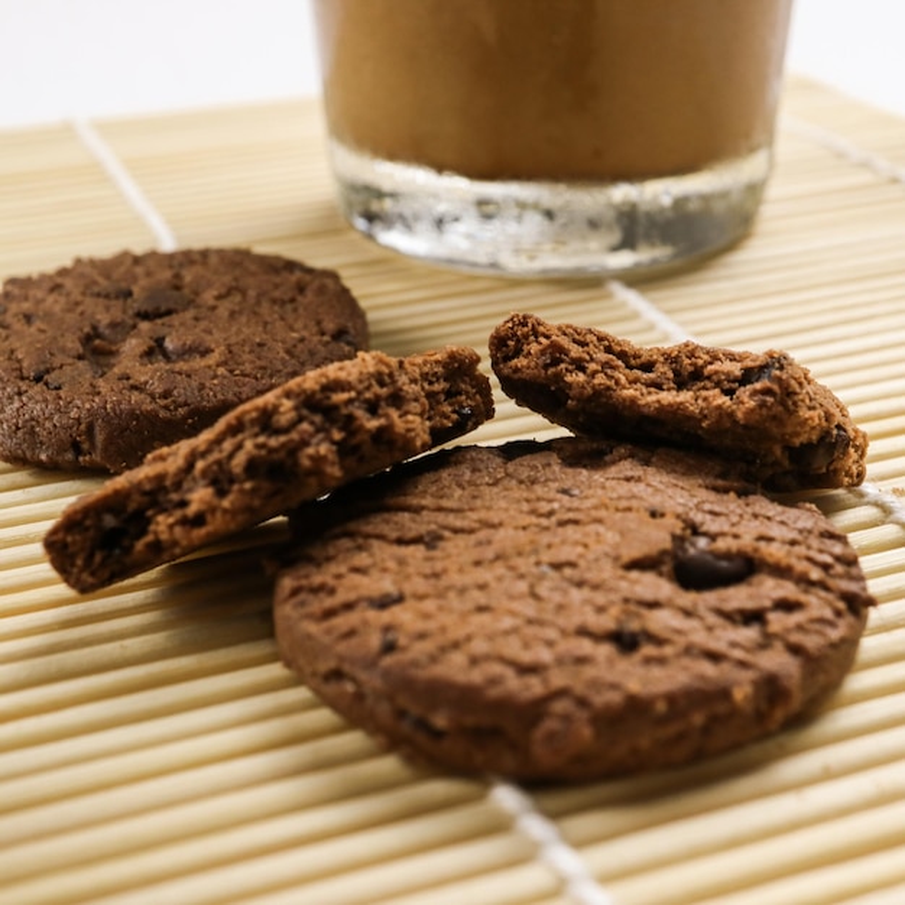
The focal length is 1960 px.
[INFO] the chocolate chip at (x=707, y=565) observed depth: 0.196 m
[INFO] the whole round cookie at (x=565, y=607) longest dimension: 0.058 m
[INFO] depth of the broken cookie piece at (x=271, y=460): 0.197 m
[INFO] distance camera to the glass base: 0.284 m
